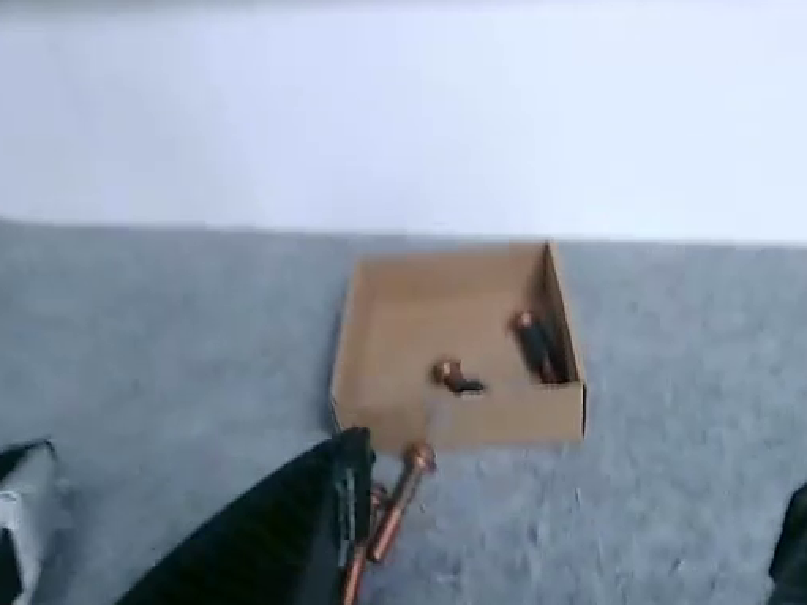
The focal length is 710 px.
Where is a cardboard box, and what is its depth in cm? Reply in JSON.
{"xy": [416, 308], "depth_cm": 50.9}
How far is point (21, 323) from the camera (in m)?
0.56
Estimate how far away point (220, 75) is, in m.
0.58
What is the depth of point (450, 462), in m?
0.41
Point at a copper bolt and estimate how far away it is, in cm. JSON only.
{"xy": [419, 458], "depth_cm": 41.2}
